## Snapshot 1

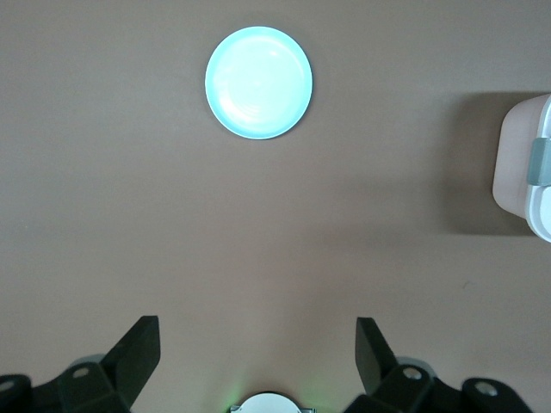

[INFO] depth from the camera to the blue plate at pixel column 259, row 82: 585 mm
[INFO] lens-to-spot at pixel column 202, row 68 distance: 589 mm
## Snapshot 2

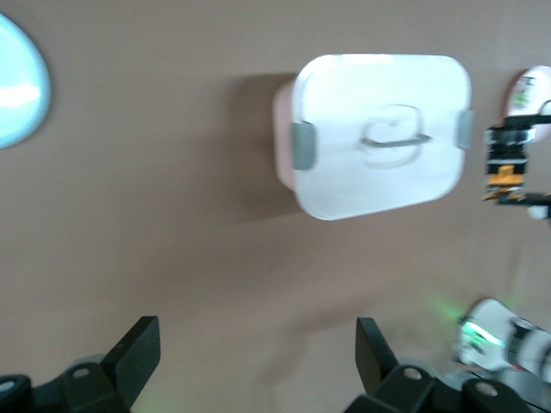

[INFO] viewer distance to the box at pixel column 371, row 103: 494 mm
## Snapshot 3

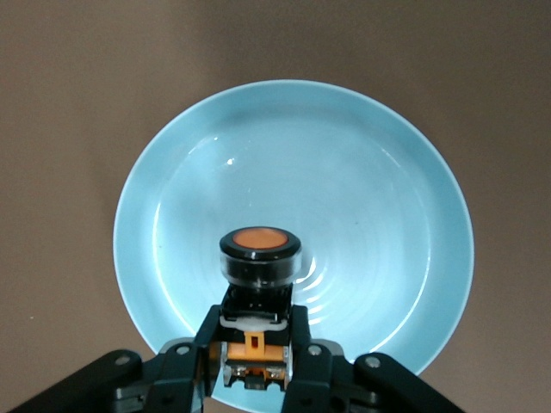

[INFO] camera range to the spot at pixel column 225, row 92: 158 mm
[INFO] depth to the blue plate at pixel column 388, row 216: 175 mm
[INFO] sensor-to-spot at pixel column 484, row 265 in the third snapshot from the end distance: 643 mm
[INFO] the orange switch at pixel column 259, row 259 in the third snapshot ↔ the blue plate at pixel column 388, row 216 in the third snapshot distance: 84 mm
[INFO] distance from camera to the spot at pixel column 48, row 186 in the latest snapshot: 197 mm
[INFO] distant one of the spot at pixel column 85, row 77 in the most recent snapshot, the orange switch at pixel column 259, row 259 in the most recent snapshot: The spot at pixel column 85, row 77 in the most recent snapshot
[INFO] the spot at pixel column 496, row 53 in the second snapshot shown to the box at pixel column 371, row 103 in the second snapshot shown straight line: 506 mm
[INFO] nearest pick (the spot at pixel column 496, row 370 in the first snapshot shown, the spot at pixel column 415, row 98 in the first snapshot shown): The spot at pixel column 415, row 98 in the first snapshot shown
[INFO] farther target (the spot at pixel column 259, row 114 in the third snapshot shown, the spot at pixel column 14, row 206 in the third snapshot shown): The spot at pixel column 14, row 206 in the third snapshot shown
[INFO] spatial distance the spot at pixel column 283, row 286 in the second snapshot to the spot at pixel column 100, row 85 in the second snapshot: 486 mm
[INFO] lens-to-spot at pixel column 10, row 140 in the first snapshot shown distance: 628 mm
